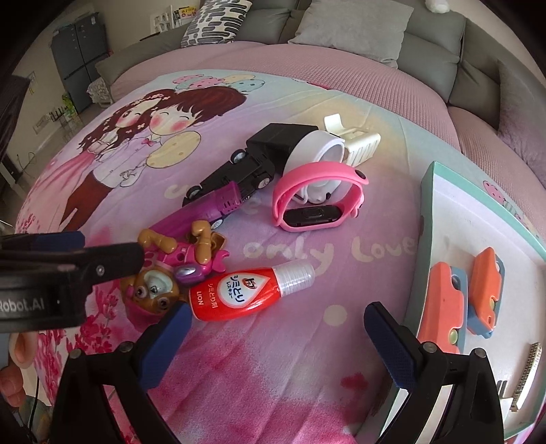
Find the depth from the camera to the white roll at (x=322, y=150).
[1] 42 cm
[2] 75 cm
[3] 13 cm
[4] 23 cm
3
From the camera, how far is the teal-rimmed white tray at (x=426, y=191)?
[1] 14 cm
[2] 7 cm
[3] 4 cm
1
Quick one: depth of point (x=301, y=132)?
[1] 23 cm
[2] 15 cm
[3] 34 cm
2
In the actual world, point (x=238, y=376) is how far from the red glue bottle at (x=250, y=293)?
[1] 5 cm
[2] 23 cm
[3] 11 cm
1
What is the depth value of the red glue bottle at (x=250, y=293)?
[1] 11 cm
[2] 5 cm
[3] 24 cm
1
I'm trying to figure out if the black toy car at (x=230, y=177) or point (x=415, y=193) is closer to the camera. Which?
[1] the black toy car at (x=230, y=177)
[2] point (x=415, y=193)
1
